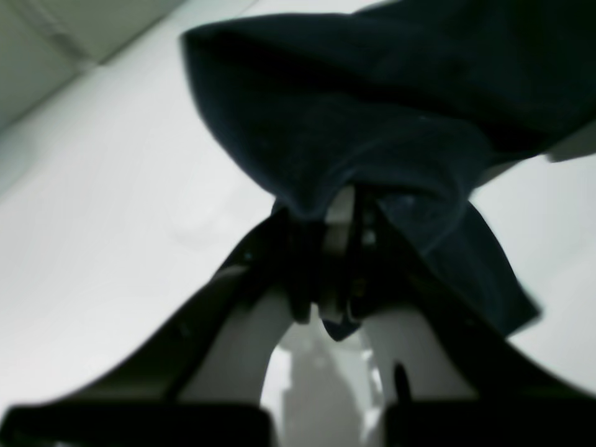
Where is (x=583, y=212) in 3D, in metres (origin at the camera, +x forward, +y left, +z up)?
(0.308, -0.282, 0.011)

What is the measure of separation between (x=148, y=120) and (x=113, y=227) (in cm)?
12.7

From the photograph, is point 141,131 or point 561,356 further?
point 141,131

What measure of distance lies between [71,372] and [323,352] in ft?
0.842

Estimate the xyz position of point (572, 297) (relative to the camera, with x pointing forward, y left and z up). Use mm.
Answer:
(294, -257, -69)

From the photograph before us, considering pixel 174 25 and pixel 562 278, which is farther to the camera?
pixel 174 25

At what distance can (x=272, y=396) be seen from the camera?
1.048ft

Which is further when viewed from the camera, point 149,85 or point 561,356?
point 149,85

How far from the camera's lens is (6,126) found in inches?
16.64

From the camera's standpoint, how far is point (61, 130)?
414 mm

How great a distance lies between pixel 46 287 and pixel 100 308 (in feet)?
0.223

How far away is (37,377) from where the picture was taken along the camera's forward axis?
361 millimetres

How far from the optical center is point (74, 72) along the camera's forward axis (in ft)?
1.374

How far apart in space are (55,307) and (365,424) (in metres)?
0.338

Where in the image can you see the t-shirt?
(387, 105)

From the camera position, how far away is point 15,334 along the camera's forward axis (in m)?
0.375

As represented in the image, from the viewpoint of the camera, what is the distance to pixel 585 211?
0.308 meters

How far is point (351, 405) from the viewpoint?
0.306 m
